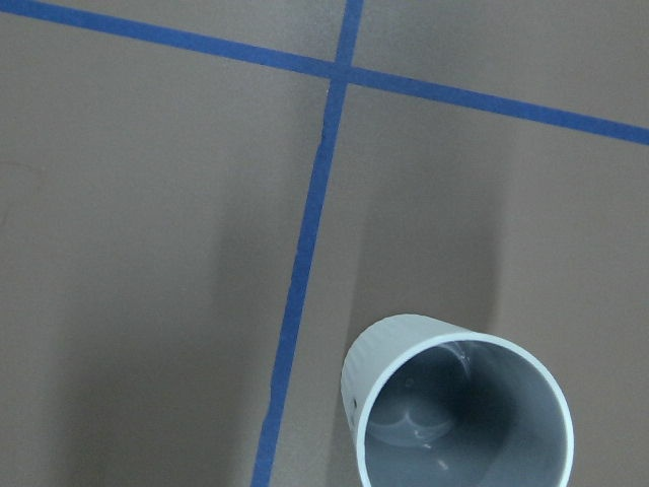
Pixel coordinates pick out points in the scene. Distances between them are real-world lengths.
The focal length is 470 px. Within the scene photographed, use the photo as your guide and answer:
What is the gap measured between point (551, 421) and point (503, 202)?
0.423 feet

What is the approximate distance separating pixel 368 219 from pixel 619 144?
158 millimetres

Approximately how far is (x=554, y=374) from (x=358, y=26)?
0.232 metres

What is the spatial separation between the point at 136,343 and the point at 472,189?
209 millimetres

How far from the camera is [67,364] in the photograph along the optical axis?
0.843 feet

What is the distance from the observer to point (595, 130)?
0.914 ft

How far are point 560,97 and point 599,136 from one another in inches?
1.30

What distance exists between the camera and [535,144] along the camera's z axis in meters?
0.276

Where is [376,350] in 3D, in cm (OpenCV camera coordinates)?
(2.3, 4.8, 20.8)

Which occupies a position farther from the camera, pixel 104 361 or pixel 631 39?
pixel 631 39

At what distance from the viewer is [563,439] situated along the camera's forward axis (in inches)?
7.12

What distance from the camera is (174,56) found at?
26.6 centimetres

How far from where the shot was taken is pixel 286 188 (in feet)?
0.877

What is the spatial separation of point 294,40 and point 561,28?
160mm

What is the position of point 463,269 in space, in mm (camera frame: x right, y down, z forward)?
(80, 16, 271)

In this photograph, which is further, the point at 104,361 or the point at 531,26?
the point at 531,26

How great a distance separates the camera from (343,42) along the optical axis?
27.2 cm

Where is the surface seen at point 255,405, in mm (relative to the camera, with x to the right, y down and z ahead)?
(-39, 91, 262)

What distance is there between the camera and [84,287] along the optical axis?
25.9 cm

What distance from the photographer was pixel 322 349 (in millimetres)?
265

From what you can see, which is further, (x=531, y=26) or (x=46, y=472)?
(x=531, y=26)
